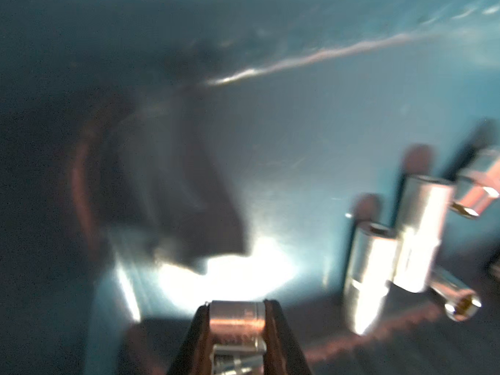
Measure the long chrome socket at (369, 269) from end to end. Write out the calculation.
Real span: about 5.0 cm
Opposite edges: (358, 334), (378, 224)
Span in the image = sqrt((378 - 358)^2 + (334 - 224)^2) = 112 px
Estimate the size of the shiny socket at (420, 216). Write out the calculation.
Real span: about 4.8 cm
Opposite edges: (403, 288), (431, 177)
Span in the image = sqrt((431 - 403)^2 + (288 - 177)^2) = 114 px
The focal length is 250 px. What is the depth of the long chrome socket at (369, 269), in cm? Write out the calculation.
Distance from the camera = focal length * real span / span in the image = 250 * 5.0 / 112 = 11.2 cm
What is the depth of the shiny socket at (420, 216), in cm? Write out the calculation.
Distance from the camera = focal length * real span / span in the image = 250 * 4.8 / 114 = 10.5 cm
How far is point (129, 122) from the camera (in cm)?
8.7
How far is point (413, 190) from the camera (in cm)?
10.5
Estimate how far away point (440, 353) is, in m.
0.12
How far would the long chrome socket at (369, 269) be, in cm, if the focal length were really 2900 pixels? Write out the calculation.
Distance from the camera = focal length * real span / span in the image = 2900 * 5.0 / 112 = 129.5 cm
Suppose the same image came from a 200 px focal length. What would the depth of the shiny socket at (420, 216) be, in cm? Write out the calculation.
Distance from the camera = focal length * real span / span in the image = 200 * 4.8 / 114 = 8.4 cm
